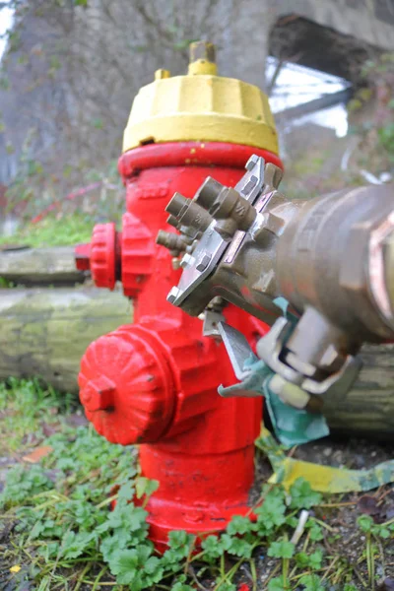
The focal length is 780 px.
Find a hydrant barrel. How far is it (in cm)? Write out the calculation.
Pixel: (162, 336)
Opposite edges: (162, 545), (193, 48)
Span in pixels = √((193 - 162)² + (545 - 48)²) = 498 px
Real span ≈ 78.0 cm
Distance = focal length · real span / span in pixels = 780 · 78.0 / 498 = 122.2 cm
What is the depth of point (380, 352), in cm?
137.8
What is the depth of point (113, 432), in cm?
121.4
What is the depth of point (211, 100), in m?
1.196
